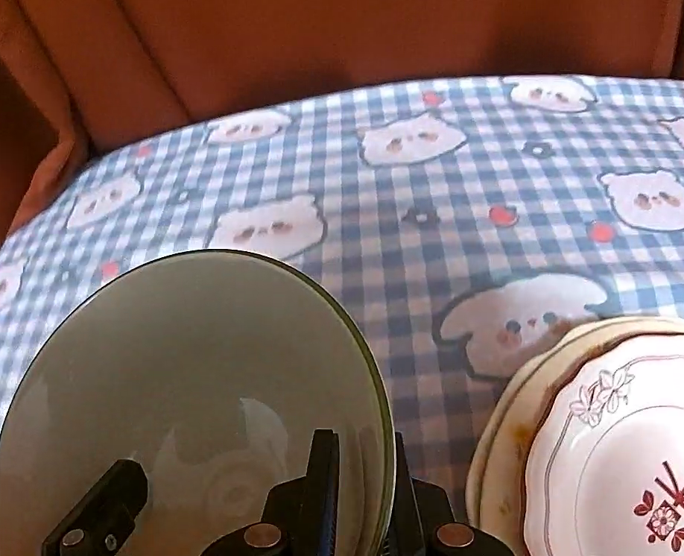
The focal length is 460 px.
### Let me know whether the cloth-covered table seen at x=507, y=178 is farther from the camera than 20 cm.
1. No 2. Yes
2

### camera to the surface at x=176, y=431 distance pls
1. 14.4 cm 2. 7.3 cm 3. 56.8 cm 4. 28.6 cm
1

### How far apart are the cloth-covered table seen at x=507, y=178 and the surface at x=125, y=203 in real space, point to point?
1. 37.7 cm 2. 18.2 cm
1

